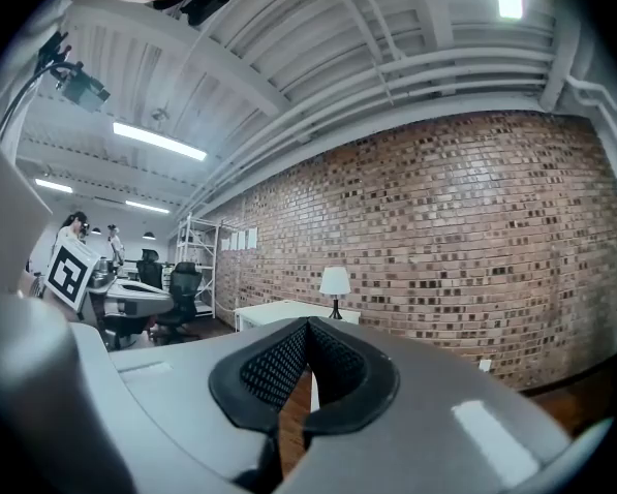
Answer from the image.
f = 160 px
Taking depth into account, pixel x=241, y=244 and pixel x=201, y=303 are one hundred ninety-four centimetres apart.
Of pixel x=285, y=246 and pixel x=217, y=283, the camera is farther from pixel x=217, y=283.
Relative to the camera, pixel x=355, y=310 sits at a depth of one hundred twenty-two centimetres.
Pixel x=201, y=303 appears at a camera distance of two hundred ninety-five centimetres.
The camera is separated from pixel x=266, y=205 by two hundred nine centimetres.
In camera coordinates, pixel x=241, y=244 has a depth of two hundred thirty-four centimetres.
